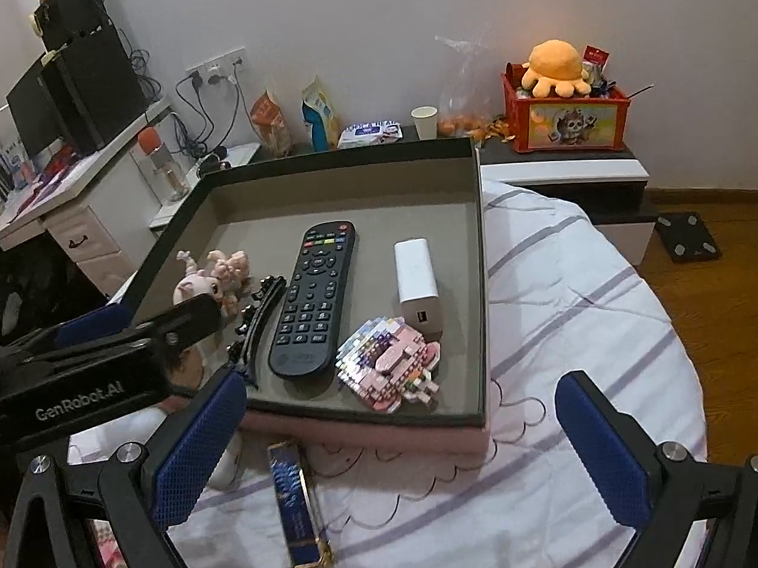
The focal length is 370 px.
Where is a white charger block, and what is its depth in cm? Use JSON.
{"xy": [420, 303], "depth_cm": 21.6}
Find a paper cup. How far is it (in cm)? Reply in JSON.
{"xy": [427, 116], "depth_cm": 99.2}
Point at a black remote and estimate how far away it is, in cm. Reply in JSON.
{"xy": [306, 333], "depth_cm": 23.6}
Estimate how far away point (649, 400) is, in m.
0.176
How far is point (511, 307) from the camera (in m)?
0.243
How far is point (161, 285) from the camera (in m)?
0.289
